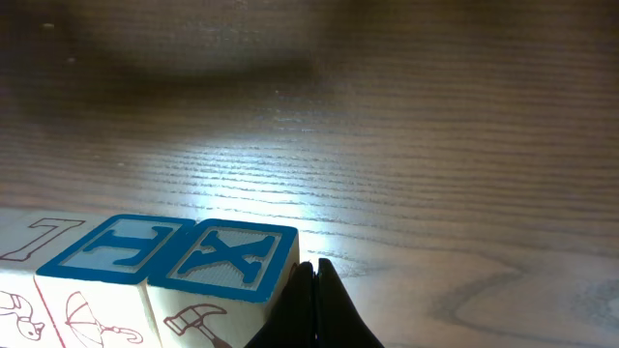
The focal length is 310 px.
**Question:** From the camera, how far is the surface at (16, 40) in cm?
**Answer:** approx. 16.2 cm

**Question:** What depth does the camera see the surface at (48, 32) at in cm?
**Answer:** approx. 16.0 cm

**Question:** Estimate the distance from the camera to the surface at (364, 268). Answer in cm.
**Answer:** approx. 19.9 cm

